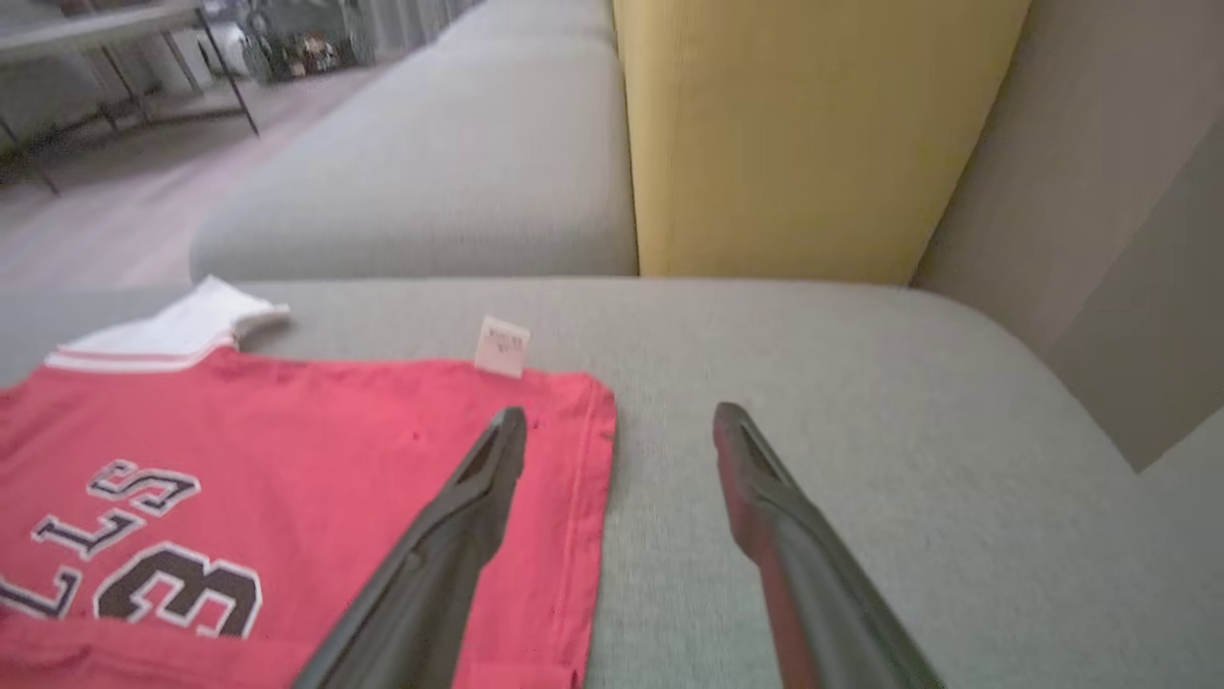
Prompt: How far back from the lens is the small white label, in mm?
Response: 250mm.

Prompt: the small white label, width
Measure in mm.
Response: 26mm.

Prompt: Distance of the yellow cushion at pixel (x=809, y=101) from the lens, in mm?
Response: 390mm.

